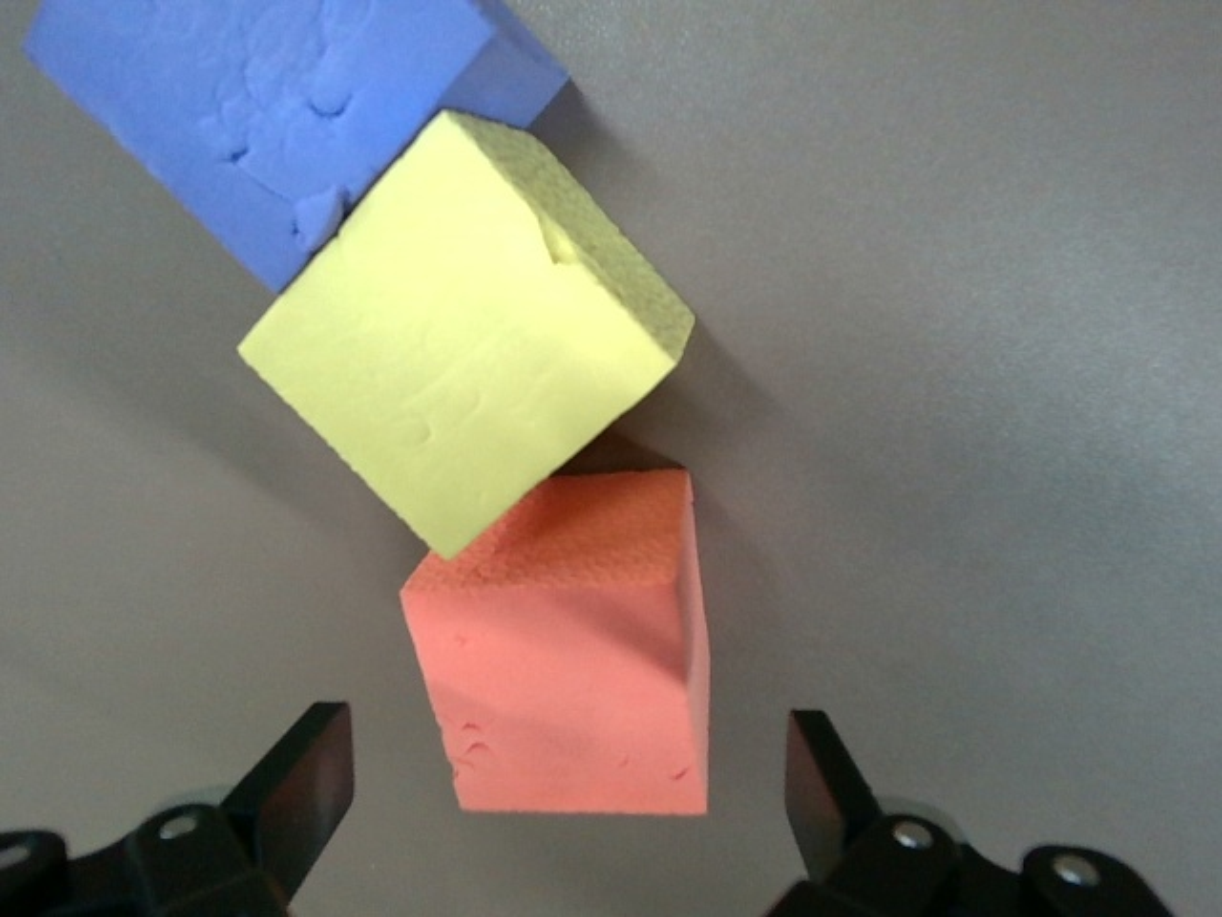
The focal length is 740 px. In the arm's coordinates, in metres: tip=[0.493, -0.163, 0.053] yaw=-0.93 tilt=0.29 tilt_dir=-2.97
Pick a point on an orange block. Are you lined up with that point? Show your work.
Orange block: at (558, 635)
Where the gripper would land: (570, 746)
Error right in the picture ≈ -0.001 m
Error up in the picture ≈ 0.029 m
Picture right, in the arm's axes = (cos(yaw), sin(yaw)) = (cos(-0.93), sin(-0.93)) = (0.598, -0.802)
Picture up, in the arm's axes = (-sin(yaw), cos(yaw)) = (0.802, 0.598)
Move = error right × picture right + error up × picture up = -0.001 × (0.598, -0.802) + 0.029 × (0.802, 0.598) = (0.023, 0.018) m
Target = tip + move = (0.493, -0.163) + (0.023, 0.018) = (0.516, -0.145) m
Distance to move = √(0.023² + 0.018²) = 0.029 m
Lined up (within 0.02 m)? 0.029 ≥ 0.02, so no
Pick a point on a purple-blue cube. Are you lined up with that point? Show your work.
Purple-blue cube: at (264, 109)
Where the gripper would land: (570, 746)
Error right in the picture ≈ -0.047 m
Error up in the picture ≈ 0.129 m
Picture right, in the arm's axes = (cos(yaw), sin(yaw)) = (cos(-0.93), sin(-0.93)) = (0.598, -0.802)
Picture up, in the arm's axes = (-sin(yaw), cos(yaw)) = (0.802, 0.598)
Move = error right × picture right + error up × picture up = -0.047 × (0.598, -0.802) + 0.129 × (0.802, 0.598) = (0.075, 0.115) m
Target = tip + move = (0.493, -0.163) + (0.075, 0.115) = (0.568, -0.048) m
Distance to move = √(0.075² + 0.115²) = 0.137 m
Lined up (within 0.02 m)? 0.137 ≥ 0.02, so no
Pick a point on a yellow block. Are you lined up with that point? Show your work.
Yellow block: at (478, 323)
Where the gripper would land: (570, 746)
Error right in the picture ≈ -0.013 m
Error up in the picture ≈ 0.093 m
Picture right, in the arm's axes = (cos(yaw), sin(yaw)) = (cos(-0.93), sin(-0.93)) = (0.598, -0.802)
Picture up, in the arm's axes = (-sin(yaw), cos(yaw)) = (0.802, 0.598)
Move = error right × picture right + error up × picture up = -0.013 × (0.598, -0.802) + 0.093 × (0.802, 0.598) = (0.067, 0.066) m
Target = tip + move = (0.493, -0.163) + (0.067, 0.066) = (0.560, -0.097) m
Distance to move = √(0.067² + 0.066²) = 0.094 m
Lined up (within 0.02 m)? 0.094 ≥ 0.02, so no
